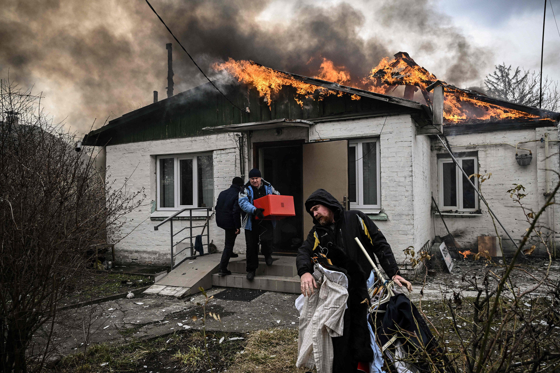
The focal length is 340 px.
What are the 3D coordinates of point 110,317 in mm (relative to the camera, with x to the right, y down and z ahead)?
(-2537, 1963, 5121)

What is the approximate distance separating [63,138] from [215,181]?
3510 millimetres

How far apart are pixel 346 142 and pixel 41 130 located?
4960 millimetres

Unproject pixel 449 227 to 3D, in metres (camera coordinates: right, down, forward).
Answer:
(4.52, 1.08, 9.10)

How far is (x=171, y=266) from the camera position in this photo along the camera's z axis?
689cm

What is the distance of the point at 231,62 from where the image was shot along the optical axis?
780cm

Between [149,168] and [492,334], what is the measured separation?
27.1ft

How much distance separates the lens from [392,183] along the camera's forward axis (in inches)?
265

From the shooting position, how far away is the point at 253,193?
6305mm

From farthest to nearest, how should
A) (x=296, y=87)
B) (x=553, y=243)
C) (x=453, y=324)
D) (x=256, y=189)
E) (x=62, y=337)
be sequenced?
(x=296, y=87) → (x=256, y=189) → (x=62, y=337) → (x=553, y=243) → (x=453, y=324)

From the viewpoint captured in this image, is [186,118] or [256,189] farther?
[186,118]

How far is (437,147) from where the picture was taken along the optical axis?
9.21 metres

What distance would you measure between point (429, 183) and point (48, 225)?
8415 mm

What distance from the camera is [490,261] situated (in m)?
2.03

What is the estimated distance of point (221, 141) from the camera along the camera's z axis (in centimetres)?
821

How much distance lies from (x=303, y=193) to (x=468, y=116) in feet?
18.9

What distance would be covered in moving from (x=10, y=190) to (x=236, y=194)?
396 centimetres

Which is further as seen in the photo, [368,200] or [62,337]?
[368,200]

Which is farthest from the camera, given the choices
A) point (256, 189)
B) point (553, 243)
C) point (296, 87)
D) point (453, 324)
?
point (296, 87)

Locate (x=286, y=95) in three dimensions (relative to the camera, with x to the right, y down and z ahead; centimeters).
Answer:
(16, -205, 771)

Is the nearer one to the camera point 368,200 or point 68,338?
point 68,338

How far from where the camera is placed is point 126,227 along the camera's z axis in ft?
30.2

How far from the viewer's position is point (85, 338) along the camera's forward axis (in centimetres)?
433
